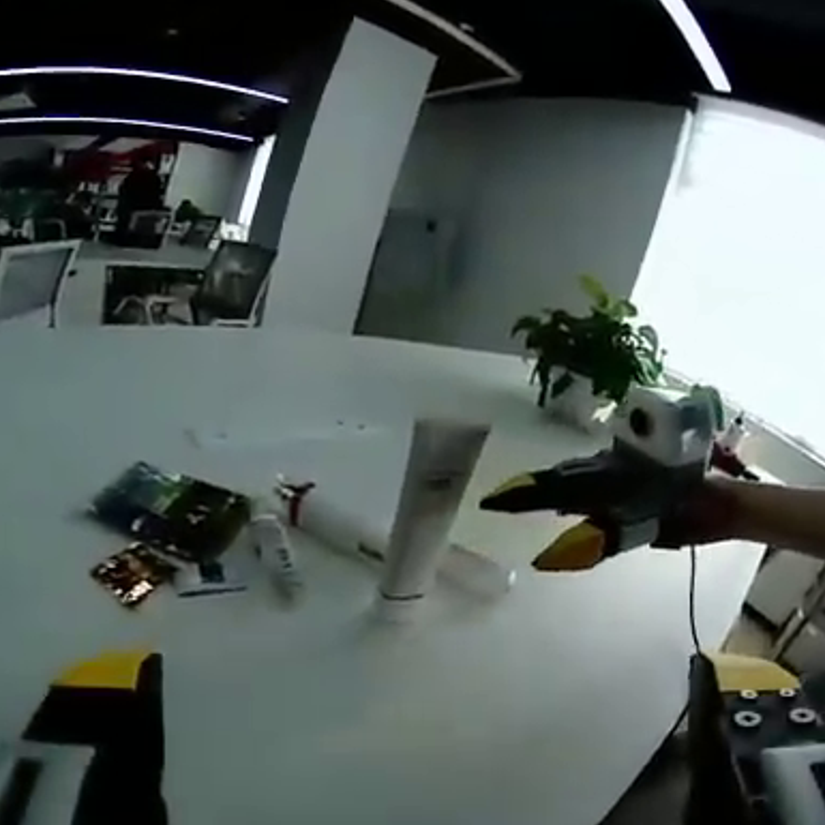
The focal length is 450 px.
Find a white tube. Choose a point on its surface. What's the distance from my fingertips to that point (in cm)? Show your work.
Where the fingertips would meet: at (422, 631), depth ≈ 12.4 cm
White tube: at (448, 446), depth ≈ 30.5 cm
Forward = object depth - fingertip depth = 30.5 - 12.4 = 18.1 cm
Right of the fingertips ≈ 1.4 cm
Down from the fingertips ≈ -5.7 cm
Straight-line distance = √(forward² + right² + down²) = √(18.1² + 1.4² + (-5.7)²) = 19.0 cm
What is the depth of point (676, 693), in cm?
36.0
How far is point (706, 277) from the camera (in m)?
2.07
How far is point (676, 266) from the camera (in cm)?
219.3
